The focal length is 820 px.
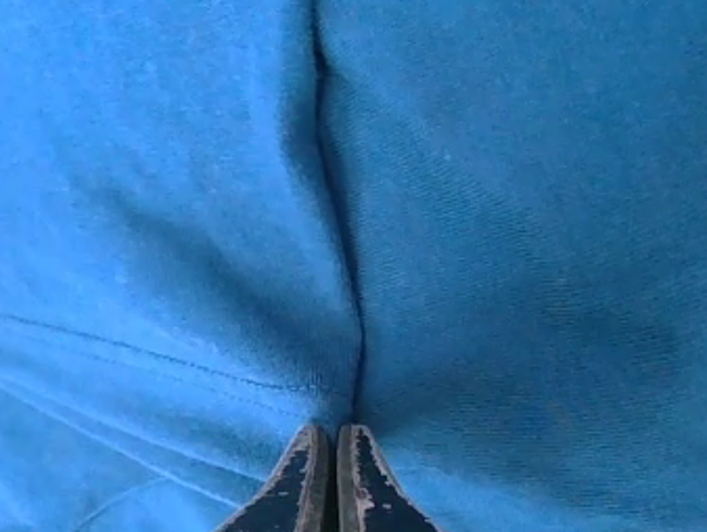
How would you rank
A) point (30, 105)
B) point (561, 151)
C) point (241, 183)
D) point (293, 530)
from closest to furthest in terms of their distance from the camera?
point (293, 530) → point (561, 151) → point (241, 183) → point (30, 105)

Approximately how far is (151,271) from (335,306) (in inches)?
1.71

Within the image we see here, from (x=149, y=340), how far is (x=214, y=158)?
4.5 centimetres

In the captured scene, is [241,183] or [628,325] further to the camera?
[241,183]

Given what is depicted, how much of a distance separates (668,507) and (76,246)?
13.1 cm

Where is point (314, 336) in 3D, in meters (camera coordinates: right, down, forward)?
(-0.007, 0.013, 0.150)

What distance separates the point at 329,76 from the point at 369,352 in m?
0.05

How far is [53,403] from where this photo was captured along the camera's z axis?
0.718 feet

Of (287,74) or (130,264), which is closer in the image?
(287,74)

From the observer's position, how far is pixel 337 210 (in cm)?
14.4

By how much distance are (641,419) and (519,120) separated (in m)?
0.05

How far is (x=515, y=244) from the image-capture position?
0.422 feet

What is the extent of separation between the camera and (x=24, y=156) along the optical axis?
0.618 feet

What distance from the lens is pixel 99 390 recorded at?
0.20 metres

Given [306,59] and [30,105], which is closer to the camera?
[306,59]

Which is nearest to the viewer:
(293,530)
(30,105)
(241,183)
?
(293,530)

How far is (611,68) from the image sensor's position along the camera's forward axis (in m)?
0.12

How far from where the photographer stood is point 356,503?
104 mm

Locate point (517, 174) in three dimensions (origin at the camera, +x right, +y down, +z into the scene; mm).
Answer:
(25, -14, 125)

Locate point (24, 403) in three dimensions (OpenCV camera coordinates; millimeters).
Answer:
(-94, 39, 232)

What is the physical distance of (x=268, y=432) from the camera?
163 millimetres

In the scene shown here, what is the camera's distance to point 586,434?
129 millimetres

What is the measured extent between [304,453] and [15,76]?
11.2 centimetres
